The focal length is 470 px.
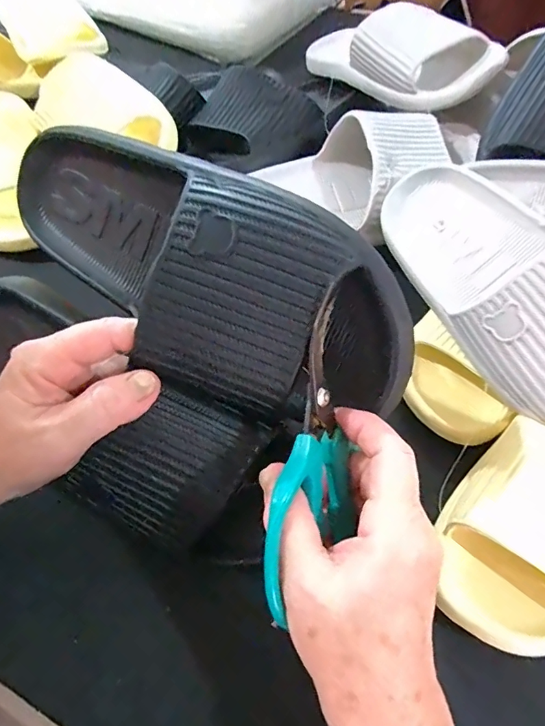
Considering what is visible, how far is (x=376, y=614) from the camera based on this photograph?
0.598ft

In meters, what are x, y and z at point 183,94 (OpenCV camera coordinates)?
(-0.094, -0.282, 0.492)

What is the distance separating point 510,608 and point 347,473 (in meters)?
0.134

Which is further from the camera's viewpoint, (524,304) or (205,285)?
(524,304)

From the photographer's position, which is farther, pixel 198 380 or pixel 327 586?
pixel 198 380

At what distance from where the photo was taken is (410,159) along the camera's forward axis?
42.2cm

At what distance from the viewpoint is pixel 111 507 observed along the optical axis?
0.845 ft

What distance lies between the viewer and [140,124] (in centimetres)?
41.2

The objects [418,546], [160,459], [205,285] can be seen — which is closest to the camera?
[418,546]

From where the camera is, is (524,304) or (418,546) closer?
(418,546)

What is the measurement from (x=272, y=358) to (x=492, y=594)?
0.639ft

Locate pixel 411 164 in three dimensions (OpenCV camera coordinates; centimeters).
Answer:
(12.5, -17.9, 42.1)

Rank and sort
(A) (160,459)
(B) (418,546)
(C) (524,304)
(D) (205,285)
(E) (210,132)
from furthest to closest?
(E) (210,132) → (C) (524,304) → (A) (160,459) → (D) (205,285) → (B) (418,546)

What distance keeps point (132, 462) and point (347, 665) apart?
0.138 meters

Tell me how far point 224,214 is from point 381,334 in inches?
3.76

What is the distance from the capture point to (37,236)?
0.312 metres

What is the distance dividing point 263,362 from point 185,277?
0.179ft

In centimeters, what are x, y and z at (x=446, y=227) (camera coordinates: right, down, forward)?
(13.7, -10.7, 36.8)

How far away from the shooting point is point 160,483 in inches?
9.86

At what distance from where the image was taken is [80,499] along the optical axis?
0.259 meters

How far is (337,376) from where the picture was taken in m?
0.236

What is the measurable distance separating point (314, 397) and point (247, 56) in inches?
24.42

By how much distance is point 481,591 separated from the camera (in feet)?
0.901
